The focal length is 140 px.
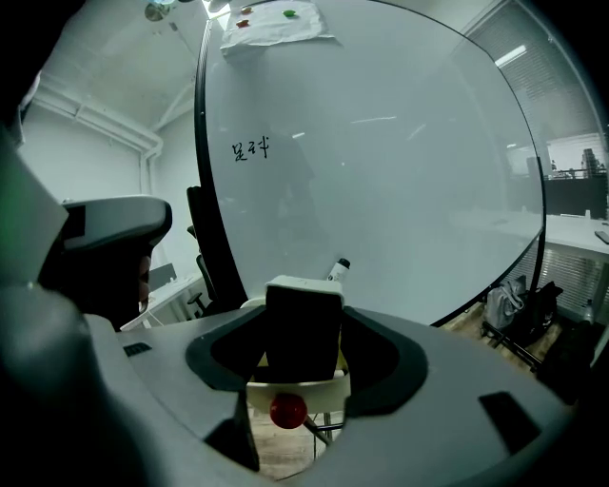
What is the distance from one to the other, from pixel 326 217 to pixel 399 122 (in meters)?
0.175

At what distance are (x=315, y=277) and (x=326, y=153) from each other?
14.2cm

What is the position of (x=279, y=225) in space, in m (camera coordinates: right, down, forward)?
(-0.027, -0.017, 0.155)

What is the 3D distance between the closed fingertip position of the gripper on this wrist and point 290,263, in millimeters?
58

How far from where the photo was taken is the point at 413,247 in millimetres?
155

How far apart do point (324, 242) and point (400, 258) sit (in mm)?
97

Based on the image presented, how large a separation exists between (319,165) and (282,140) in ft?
0.175

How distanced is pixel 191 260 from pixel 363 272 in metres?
2.454

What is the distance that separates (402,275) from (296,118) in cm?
23.3

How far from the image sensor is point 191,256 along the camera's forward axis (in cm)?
183.7

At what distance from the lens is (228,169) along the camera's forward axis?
150mm

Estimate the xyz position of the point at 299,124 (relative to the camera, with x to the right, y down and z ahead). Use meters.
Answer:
(-0.006, -0.140, 0.145)

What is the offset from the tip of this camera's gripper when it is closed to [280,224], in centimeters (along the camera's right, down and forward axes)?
(-1.9, -7.2, 4.9)

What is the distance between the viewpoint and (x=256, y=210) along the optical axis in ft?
0.510

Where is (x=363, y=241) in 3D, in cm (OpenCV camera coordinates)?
(6.8, 0.0, 15.8)

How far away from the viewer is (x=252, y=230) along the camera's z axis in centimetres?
15.6

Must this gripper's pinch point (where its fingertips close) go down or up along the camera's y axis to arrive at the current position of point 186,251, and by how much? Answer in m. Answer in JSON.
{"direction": "down", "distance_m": 0.107}

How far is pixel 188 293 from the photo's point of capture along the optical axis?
142.0 cm

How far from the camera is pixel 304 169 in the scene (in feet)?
0.499

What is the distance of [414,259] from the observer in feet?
0.511

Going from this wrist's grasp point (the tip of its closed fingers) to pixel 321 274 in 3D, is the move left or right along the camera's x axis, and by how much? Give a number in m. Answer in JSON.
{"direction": "right", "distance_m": 0.026}

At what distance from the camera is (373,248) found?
0.517 feet
